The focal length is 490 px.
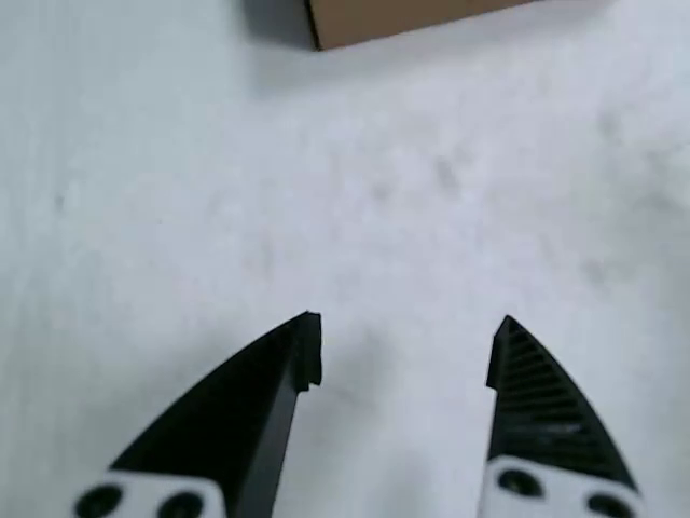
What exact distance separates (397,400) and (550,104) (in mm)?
139

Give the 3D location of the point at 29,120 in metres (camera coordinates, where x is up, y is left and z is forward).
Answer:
(0.069, 0.158, 0.244)

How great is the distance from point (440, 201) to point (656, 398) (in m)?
0.098

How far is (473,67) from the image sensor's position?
0.726 feet

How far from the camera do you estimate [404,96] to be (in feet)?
0.720

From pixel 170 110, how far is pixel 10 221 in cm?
8.7

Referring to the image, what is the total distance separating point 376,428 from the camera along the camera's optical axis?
0.159 m

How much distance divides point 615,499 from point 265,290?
0.137m

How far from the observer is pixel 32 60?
10.37 inches

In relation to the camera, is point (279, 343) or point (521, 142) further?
point (521, 142)

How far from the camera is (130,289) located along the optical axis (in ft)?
0.642

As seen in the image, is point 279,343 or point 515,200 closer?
point 279,343

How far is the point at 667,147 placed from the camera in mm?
190

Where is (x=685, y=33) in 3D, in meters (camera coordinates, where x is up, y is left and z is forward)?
(0.100, -0.151, 0.215)

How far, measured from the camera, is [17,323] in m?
0.196

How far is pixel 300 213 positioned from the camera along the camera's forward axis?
19.9cm

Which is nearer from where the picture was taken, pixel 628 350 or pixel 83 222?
pixel 628 350
